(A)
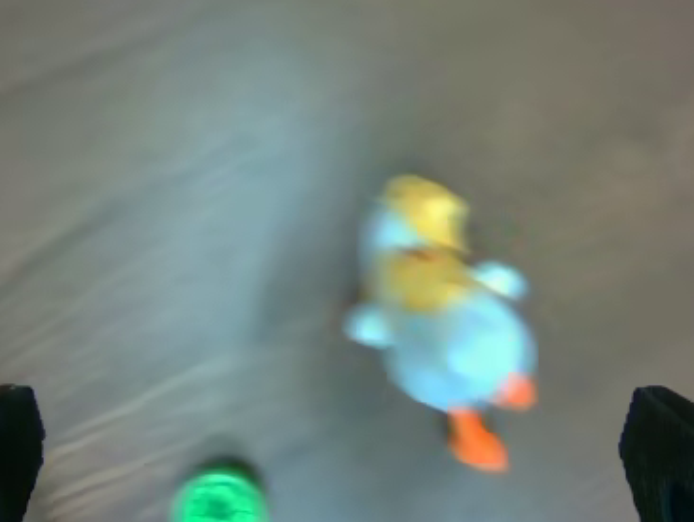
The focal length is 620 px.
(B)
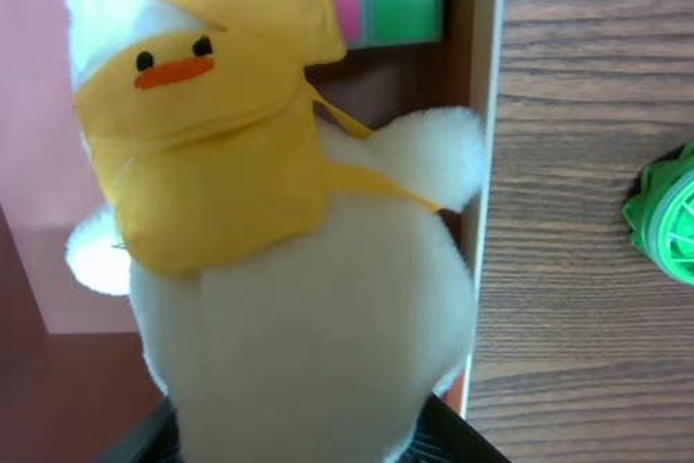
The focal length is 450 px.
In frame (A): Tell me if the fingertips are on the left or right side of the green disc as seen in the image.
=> right
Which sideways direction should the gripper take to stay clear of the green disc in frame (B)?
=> left
